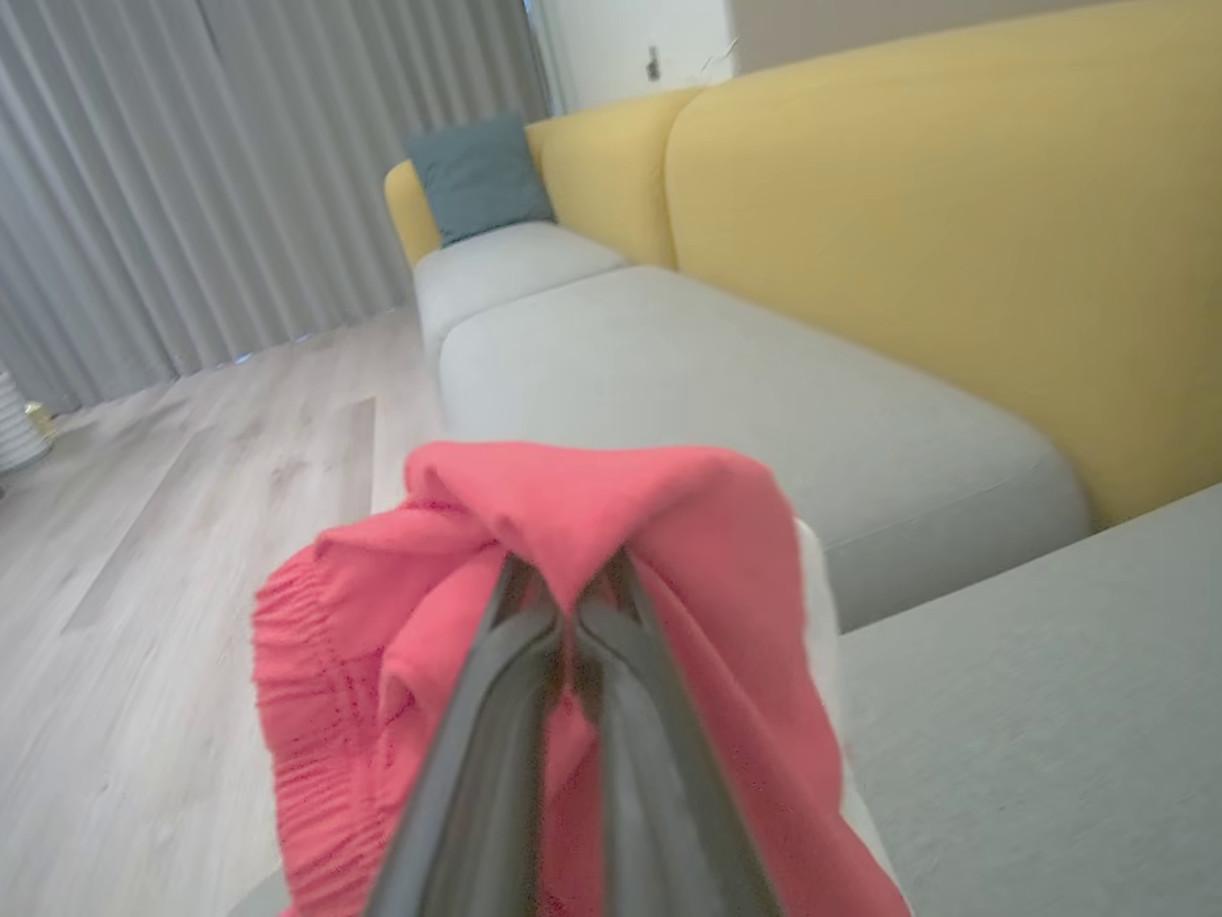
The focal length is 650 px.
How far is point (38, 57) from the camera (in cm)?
275.7
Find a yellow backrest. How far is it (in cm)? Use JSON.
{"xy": [1069, 200], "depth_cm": 55.9}
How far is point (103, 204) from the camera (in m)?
3.019
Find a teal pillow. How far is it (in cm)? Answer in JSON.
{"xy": [485, 190], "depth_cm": 246.9}
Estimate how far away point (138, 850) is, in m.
0.884
